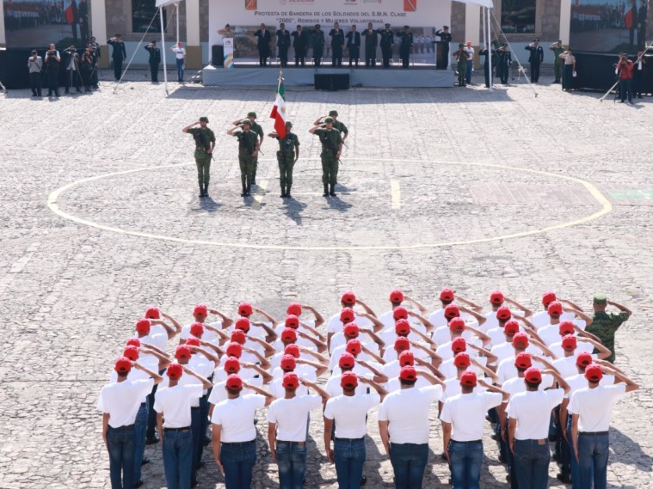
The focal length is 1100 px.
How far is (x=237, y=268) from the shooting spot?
1756 cm

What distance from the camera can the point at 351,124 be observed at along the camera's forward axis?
104ft

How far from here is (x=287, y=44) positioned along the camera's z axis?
40119mm

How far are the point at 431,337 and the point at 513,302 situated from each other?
1.06m

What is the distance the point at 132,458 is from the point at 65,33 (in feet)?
117

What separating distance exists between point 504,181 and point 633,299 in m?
8.55

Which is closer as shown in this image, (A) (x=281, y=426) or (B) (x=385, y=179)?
(A) (x=281, y=426)

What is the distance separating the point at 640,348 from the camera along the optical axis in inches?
549

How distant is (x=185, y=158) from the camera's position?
26670 millimetres

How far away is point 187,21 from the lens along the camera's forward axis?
46.0m

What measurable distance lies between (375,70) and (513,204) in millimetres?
18705

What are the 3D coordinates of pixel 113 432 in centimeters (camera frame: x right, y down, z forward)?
(-195, 173, 1014)

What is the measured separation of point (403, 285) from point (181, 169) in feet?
32.8

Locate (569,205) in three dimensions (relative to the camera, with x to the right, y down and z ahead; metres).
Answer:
(4.81, -0.77, 21.87)

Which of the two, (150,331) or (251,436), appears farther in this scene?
(150,331)

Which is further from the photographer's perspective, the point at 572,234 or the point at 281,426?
the point at 572,234

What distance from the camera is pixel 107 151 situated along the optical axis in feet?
90.6

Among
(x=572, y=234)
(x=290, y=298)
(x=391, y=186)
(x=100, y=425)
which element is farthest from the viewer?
(x=391, y=186)

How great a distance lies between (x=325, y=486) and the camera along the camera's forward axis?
10.6 m

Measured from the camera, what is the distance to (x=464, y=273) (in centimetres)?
1732

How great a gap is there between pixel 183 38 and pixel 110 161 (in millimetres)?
21603

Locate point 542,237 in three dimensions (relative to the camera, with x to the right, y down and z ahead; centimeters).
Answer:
(380, -12, 1943)

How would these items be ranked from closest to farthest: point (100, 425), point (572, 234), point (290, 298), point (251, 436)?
point (251, 436), point (100, 425), point (290, 298), point (572, 234)
